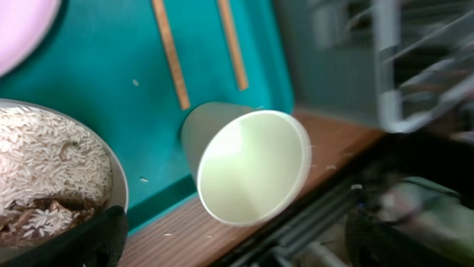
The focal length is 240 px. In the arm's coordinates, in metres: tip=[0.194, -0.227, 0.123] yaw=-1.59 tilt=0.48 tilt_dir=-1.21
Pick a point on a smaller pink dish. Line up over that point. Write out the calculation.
Smaller pink dish: pixel (27, 15)
Where the gripper would land: (184, 153)
Gap right in the picture ≈ -0.079 m
Gap up in the picture ≈ 0.085 m
Picture right, in the arm's axes = (cos(yaw), sin(yaw)) = (cos(-1.59), sin(-1.59)) = (-0.019, -1.000)
Picture up, in the arm's axes = (-sin(yaw), cos(yaw)) = (1.000, -0.019)
Move = gap right × picture right + gap up × picture up = -0.079 × (-0.019, -1.000) + 0.085 × (1.000, -0.019) = (0.087, 0.077) m
Target = tip + move = (0.194, -0.227) + (0.087, 0.077) = (0.281, -0.150) m
Length of the move = √(0.087² + 0.077²) = 0.116 m
Lined up before the move (within 0.02 m)? 0.116 ≥ 0.02, so no
